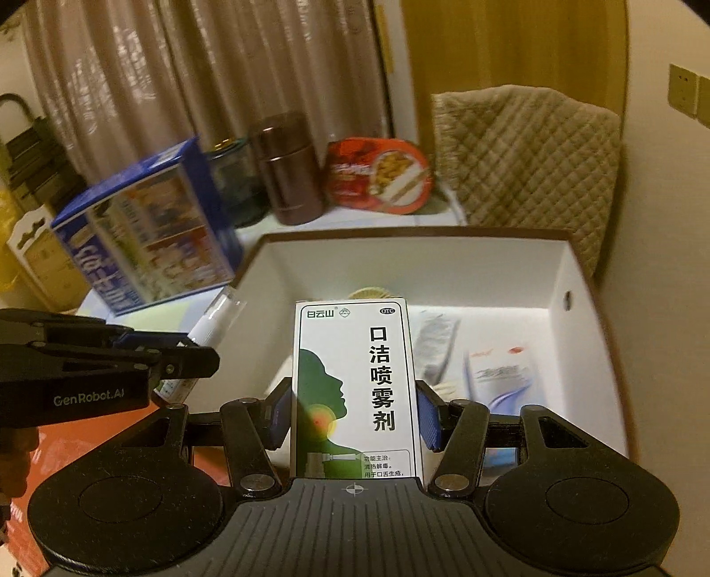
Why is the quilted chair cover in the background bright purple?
The quilted chair cover isn't purple; it's a beige or tan colour.

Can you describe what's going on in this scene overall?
A black gripper is holding a white carton with Chinese text in front of an open white box that has other packages inside. A second black gripper, marked GenRobot.AI, reaches in from the left holding a pale tube-like item. Behind them are a blue box, a dark brown cylindrical container, a red food package, curtains and a chair with a quilted cover.

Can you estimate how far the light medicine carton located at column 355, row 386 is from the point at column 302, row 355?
roughly 1.0 in

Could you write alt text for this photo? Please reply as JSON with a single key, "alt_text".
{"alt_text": "A black gripper holds a white carton with Chinese writing and a green head silhouette above an open white box on a cluttered table."}

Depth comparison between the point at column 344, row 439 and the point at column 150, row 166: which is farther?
the point at column 150, row 166

